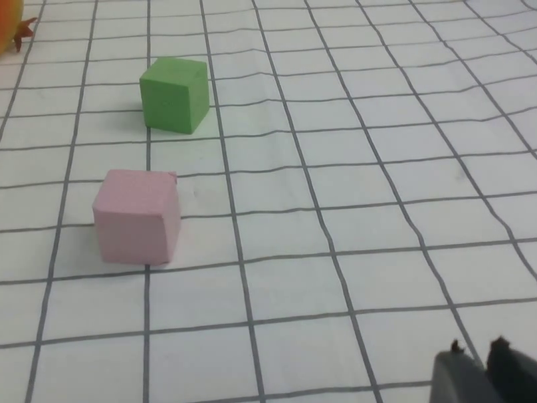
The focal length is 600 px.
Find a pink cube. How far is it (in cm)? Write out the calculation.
Position in the image: (136, 216)
Edge pixels: (134, 263), (138, 170)
Apparent span = √((138 − 134)² + (263 − 170)²) = 93 px
True span ≈ 4.7 cm
Distance = focal length × true span ÷ apparent span = 600 × 4.7 ÷ 93 = 30.3 cm
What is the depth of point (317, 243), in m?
0.31
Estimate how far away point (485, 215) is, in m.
0.33
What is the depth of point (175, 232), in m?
0.31
